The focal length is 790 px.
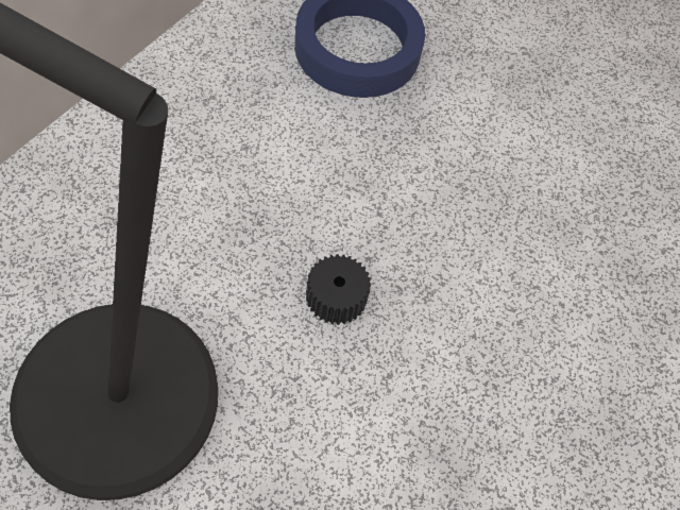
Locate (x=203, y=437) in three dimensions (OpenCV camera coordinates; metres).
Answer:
(-0.081, 0.108, 0.472)

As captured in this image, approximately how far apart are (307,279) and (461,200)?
144mm

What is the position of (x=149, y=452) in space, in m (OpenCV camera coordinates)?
(-0.111, 0.114, 0.460)

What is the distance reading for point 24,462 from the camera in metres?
0.468

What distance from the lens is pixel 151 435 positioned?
465 mm

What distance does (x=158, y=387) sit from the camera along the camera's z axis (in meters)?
0.480

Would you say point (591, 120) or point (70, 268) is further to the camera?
point (591, 120)

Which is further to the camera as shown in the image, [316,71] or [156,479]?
[316,71]

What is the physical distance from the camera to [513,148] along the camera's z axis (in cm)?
62.0

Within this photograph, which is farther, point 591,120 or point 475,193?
point 591,120

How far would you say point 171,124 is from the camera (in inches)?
23.63

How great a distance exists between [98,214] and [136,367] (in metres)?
0.129

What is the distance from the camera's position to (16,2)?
750 mm

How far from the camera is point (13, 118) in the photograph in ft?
2.748

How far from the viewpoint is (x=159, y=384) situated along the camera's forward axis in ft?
1.577

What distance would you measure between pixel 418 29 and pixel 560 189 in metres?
0.173

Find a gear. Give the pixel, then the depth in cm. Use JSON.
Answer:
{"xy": [338, 289], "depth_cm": 51.9}
